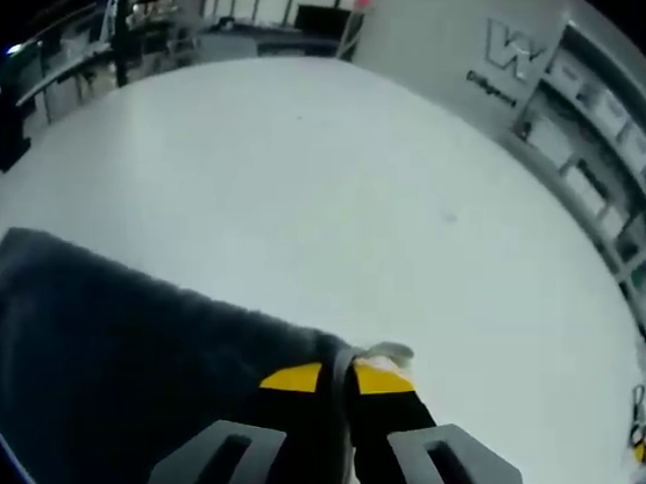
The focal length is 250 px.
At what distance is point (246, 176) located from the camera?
211 mm

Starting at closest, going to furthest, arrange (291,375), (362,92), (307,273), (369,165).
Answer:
(291,375), (307,273), (369,165), (362,92)

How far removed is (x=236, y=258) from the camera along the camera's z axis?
157 millimetres

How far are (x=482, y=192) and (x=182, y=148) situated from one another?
15.86 inches

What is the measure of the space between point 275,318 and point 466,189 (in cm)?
30.4

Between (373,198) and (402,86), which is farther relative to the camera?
(402,86)

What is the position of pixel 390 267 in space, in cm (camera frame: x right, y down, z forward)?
(5.1, 1.9, 18.1)

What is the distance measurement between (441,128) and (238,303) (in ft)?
1.76

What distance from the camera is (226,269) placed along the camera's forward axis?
15.1 cm

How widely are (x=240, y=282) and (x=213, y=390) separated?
0.07 m

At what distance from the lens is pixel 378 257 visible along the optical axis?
0.18 m

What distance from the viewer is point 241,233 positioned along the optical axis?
171 mm

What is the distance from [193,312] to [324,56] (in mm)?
2701

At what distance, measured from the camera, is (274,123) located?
0.29m

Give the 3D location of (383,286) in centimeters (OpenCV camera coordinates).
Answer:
(4.3, 3.1, 16.8)

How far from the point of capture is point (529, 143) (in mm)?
1292

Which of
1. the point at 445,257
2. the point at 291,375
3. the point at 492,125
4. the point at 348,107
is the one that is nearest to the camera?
the point at 291,375

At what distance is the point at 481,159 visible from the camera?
0.41 meters

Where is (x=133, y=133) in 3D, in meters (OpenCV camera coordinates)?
(-0.254, -0.149, 0.233)

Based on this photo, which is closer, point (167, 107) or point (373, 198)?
point (373, 198)

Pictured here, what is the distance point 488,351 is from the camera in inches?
5.84

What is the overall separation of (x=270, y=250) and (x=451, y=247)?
16.3 cm

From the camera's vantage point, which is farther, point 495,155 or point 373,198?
point 495,155
